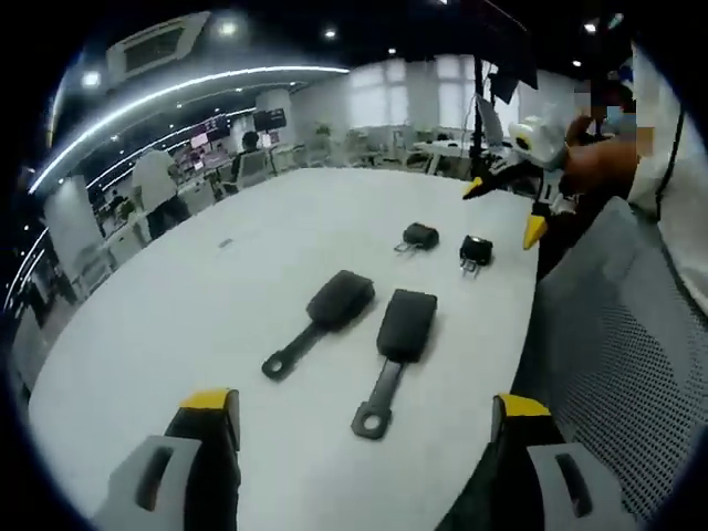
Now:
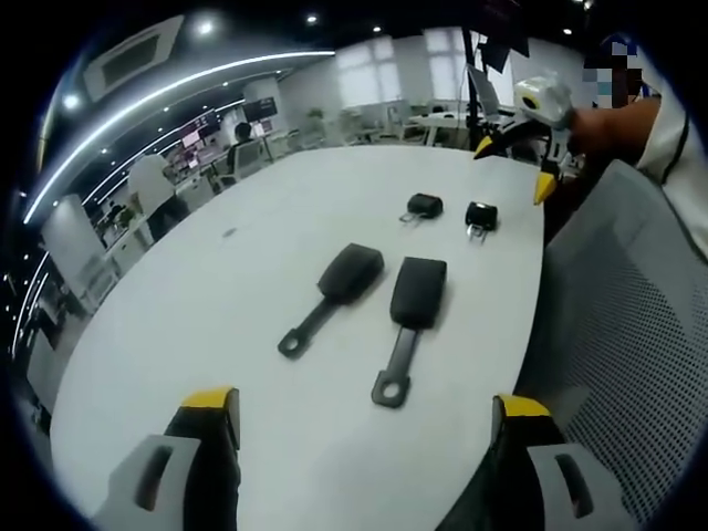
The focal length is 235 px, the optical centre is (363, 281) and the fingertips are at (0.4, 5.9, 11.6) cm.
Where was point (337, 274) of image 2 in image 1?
[327, 301]
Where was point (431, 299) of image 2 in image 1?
[419, 334]
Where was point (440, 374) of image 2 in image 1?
[423, 410]
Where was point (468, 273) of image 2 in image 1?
[458, 307]
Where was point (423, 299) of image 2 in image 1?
[411, 333]
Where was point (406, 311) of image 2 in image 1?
[393, 345]
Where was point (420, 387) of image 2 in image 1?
[402, 421]
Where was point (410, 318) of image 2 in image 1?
[397, 351]
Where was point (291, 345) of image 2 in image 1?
[275, 367]
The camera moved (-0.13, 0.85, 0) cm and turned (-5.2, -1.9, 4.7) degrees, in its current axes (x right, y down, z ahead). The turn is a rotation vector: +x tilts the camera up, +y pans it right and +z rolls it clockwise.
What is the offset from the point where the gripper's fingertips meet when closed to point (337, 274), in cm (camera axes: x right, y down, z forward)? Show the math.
In image 1: (327, 301)
Lens distortion: small
Without the rotation = (327, 301) rotated by (5.2, 1.9, -4.7) degrees = (336, 282)
Parallax in y = 282 - 274 = 8 px, too small to triangulate
Estimated depth ≈ 25.6 cm
Right of the camera = (x - centre x) · depth / focal length = (337 - 363) · 25.6 / 235 = -2.8 cm
Down from the camera = (y - centre y) · depth / focal length = (274 - 281) · 25.6 / 235 = -0.8 cm
Offset = (right, down, depth) - fingertips = (-2.8, -0.8, 25.6) - (0.4, 5.9, 11.6) = (-3.2, -6.7, 14.0) cm
Between the fingers? no
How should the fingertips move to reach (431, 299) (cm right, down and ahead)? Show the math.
In image 1: (419, 334)
Lens distortion: small
Without the rotation = (419, 334) rotated by (5.2, 1.9, -4.7) degrees = (430, 307)
Parallax in y = 307 - 299 = 8 px, too small to triangulate
Estimated depth ≈ 21.7 cm
Right of the camera ≈ 6.5 cm
Down from the camera ≈ 1.7 cm
Offset = (right, down, depth) - fingertips = (6.5, 1.7, 21.7) - (0.4, 5.9, 11.6) = (6.1, -4.2, 10.1) cm
Between the fingers? no
